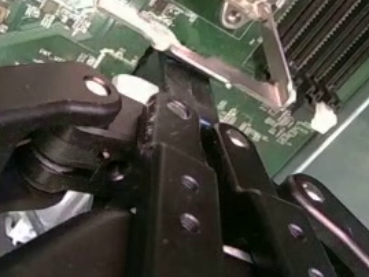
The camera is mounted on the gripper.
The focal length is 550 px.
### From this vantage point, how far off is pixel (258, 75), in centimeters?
21.5

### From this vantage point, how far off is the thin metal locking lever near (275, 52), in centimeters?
19.6

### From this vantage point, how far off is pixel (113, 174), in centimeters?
11.3

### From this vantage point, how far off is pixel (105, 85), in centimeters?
12.1

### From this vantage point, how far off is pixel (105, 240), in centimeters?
8.0

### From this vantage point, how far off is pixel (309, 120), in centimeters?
21.7

